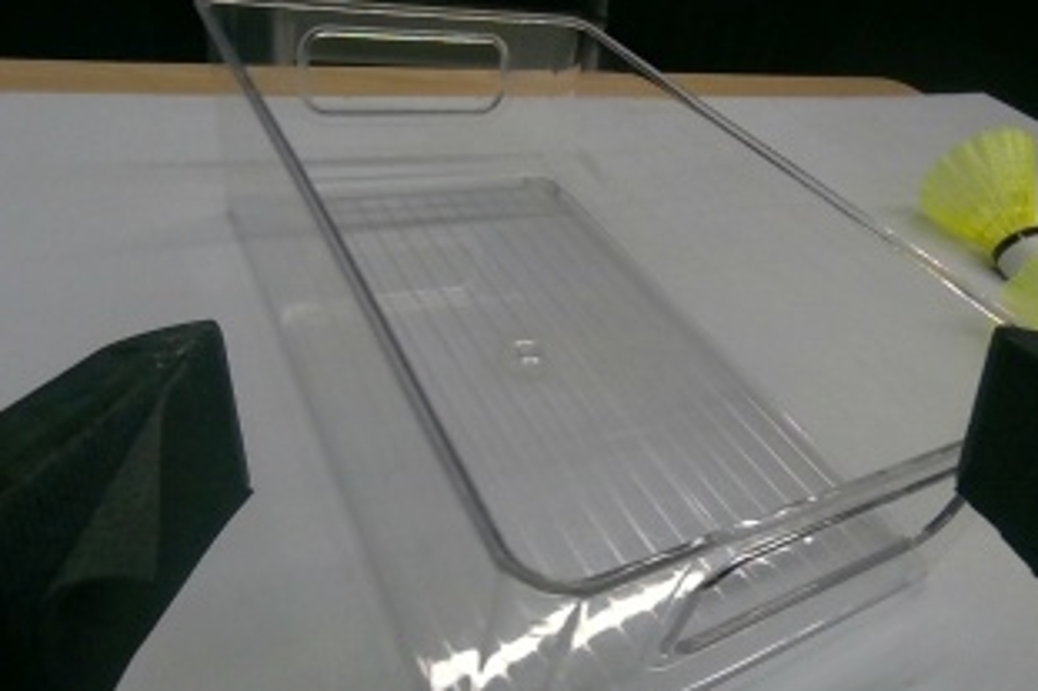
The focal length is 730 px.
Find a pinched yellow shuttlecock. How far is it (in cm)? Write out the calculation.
Position in the image: (982, 178)
Edges: (958, 143), (1021, 238)
Size in the image = sqrt((1021 - 958)^2 + (238 - 143)^2) = 114 px
Actual size: about 6.1 cm
Depth = focal length * actual size / size in the image = 730 * 6.1 / 114 = 39.1 cm
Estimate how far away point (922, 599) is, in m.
0.208
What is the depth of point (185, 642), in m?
0.155
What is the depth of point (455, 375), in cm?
24.0
